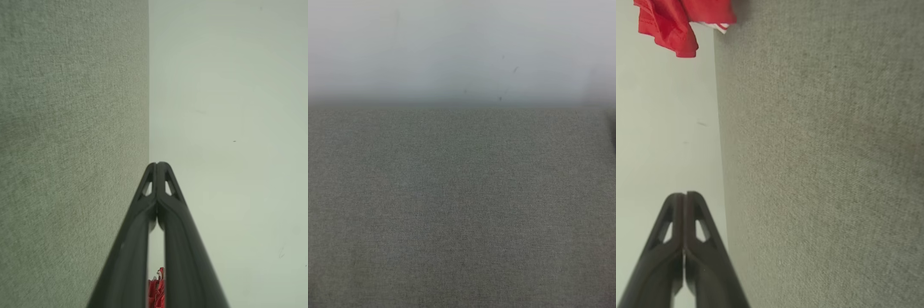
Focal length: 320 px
> Give me the depth of the point at 864,186.
Options: 133.8 cm | 14.4 cm | 63.7 cm | 30.3 cm
14.4 cm
> Quick one: depth of the point at 893,91?
Options: 39.3 cm | 12.3 cm | 70.2 cm | 22.0 cm
12.3 cm
> Is it the case that the point at 710,191 lies farther from the camera than the point at 753,238?
Options: No | Yes
Yes
> Say which is nearer to the lens: the point at 689,17 or the point at 824,300.
Options: the point at 824,300 | the point at 689,17
the point at 824,300
> Depth of the point at 847,114 from the viewer?
Options: 14.6 cm | 7.4 cm | 3.7 cm
14.6 cm
> Measure the point at 753,238 to the point at 893,91, straight line.
Options: 15.1 cm | 21.2 cm | 10.8 cm | 29.6 cm
21.2 cm
